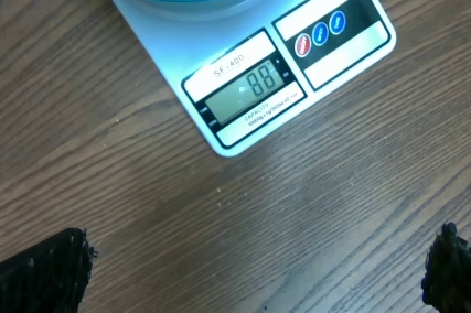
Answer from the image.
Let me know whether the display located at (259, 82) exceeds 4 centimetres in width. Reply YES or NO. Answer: NO
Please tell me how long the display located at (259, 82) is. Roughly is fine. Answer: 5 centimetres
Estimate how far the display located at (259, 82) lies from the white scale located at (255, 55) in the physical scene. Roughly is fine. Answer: 2 centimetres
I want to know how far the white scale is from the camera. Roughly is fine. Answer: 24 centimetres
